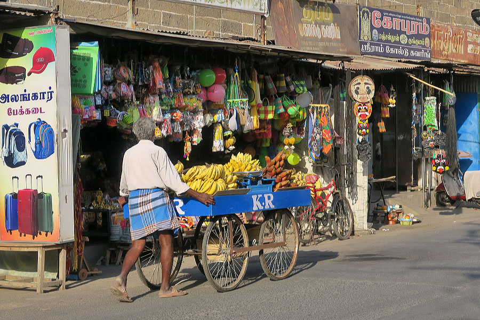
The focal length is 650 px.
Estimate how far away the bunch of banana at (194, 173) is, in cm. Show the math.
Endpoints: (184, 182), (205, 165)
Real size ≈ 31.3 cm
Apparent size = sqrt((205 - 184)^2 + (182 - 165)^2) = 27 px
Depth = focal length * real size / apparent size = 650 * 31.3 / 27 = 753.5 cm
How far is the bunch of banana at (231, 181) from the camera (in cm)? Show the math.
Endpoints: (231, 174), (231, 188)
Real size ≈ 18.9 cm
Apparent size = 188 - 174 = 14 px
Depth = focal length * real size / apparent size = 650 * 18.9 / 14 = 877.5 cm
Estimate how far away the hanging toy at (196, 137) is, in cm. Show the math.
Endpoints: (196, 128), (197, 144)
Real size ≈ 24.4 cm
Apparent size = sqrt((197 - 196)^2 + (144 - 128)^2) = 16 px
Depth = focal length * real size / apparent size = 650 * 24.4 / 16 = 991.2 cm
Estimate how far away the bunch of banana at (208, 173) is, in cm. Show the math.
Endpoints: (195, 176), (224, 175)
Real size ≈ 33.9 cm
Apparent size = sqrt((224 - 195)^2 + (176 - 175)^2) = 29 px
Depth = focal length * real size / apparent size = 650 * 33.9 / 29 = 759.8 cm
